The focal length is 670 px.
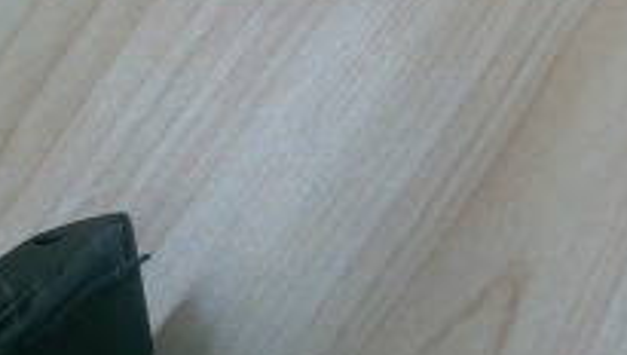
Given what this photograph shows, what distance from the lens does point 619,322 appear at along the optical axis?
9.1cm

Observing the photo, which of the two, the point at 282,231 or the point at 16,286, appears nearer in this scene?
the point at 16,286

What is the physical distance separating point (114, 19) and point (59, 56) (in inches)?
0.46

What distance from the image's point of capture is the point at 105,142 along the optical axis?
11.8 centimetres

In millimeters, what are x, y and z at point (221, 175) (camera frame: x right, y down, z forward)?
(-14, 0, 112)

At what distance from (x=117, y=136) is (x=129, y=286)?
39mm

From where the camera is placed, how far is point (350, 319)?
0.10 m

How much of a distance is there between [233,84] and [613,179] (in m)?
0.07

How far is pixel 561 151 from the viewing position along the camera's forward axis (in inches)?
4.14

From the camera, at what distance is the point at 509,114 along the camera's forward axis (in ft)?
0.36

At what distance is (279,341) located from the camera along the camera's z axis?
0.318 ft

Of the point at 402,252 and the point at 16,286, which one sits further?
the point at 402,252

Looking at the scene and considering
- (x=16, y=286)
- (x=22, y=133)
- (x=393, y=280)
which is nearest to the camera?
(x=16, y=286)

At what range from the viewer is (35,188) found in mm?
115

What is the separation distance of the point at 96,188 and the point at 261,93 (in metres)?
0.03

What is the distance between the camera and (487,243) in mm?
100

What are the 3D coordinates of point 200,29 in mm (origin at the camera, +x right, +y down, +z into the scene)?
(-19, -26, 126)

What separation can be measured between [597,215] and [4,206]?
0.309 feet

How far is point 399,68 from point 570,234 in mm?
41

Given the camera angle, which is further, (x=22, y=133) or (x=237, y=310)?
(x=22, y=133)

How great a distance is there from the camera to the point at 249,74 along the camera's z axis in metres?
0.12

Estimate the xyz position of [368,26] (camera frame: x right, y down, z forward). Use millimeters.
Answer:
(10, -27, 122)

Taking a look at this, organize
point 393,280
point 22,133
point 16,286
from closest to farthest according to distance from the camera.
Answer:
point 16,286 < point 393,280 < point 22,133
